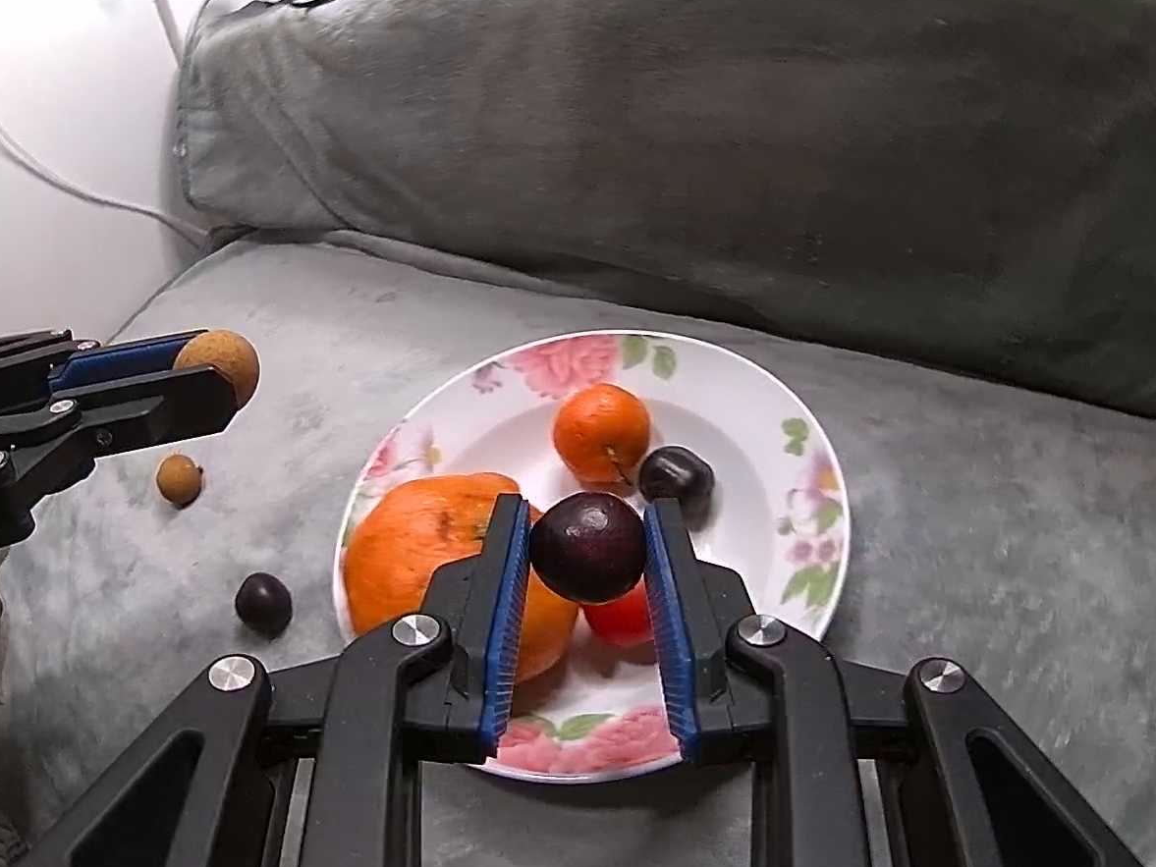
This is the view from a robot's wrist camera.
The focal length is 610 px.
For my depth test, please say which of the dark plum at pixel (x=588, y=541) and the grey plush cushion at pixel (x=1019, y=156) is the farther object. The grey plush cushion
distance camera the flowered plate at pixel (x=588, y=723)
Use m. 0.153m
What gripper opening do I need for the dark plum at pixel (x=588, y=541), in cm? 2.3cm
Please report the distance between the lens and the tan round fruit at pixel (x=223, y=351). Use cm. 14.6cm
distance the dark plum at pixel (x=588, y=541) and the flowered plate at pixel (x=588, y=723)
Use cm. 8.2cm
